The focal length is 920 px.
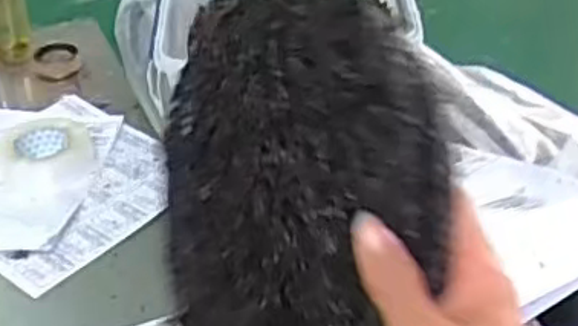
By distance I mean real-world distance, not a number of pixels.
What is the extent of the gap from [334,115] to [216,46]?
0.368 feet

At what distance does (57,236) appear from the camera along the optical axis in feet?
3.764

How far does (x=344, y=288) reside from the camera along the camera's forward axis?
0.407 metres

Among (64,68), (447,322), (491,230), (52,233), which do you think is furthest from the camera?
(64,68)

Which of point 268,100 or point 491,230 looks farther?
point 491,230

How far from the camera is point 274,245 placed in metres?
0.441

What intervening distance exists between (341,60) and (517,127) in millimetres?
769

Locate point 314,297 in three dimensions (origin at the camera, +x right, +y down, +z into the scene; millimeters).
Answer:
(12, 62, 420)

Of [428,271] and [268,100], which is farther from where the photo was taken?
[268,100]

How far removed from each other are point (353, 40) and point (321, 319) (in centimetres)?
12.5

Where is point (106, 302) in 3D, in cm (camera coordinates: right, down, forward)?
(-21.5, 16.4, 107.0)

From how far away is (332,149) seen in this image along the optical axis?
0.416 meters

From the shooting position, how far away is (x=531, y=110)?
3.894 ft

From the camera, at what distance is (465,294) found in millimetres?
370

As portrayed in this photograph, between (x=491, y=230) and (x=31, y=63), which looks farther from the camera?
(x=31, y=63)

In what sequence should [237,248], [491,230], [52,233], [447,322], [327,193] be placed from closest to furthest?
[447,322] → [327,193] → [237,248] → [491,230] → [52,233]

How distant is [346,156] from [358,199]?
20mm

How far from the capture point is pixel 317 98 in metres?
0.423

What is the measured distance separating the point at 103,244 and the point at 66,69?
0.468m

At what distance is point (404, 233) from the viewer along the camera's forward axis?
0.387m

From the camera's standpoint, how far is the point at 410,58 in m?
0.395

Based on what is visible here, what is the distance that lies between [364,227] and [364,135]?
1.57 inches

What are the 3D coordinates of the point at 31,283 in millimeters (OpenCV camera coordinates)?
(-307, 144, 1078)
